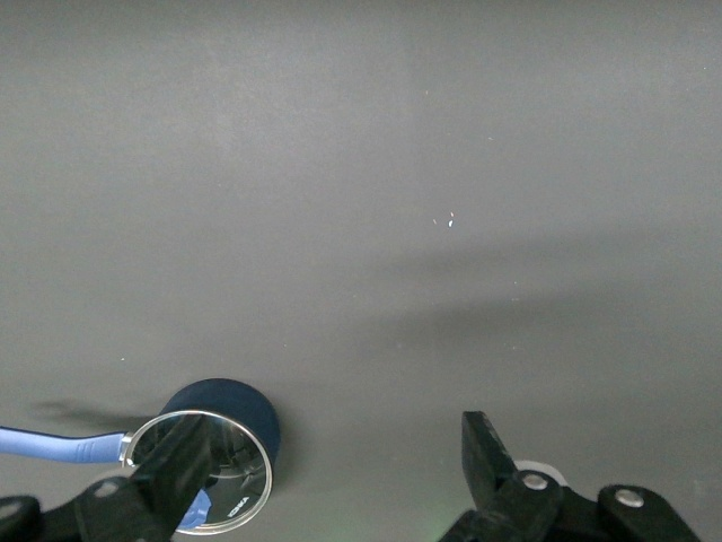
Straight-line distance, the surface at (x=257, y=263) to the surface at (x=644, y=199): 0.465m.
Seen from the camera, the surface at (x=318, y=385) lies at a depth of 0.571m.
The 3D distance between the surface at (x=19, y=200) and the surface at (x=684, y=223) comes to 0.785m.
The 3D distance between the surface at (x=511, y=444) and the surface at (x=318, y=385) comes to 0.277m.
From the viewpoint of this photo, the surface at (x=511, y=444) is 0.597m away.
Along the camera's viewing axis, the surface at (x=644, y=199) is 0.511m out.
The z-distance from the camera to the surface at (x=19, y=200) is 0.504m.
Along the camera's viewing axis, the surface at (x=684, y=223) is 0.519m out.
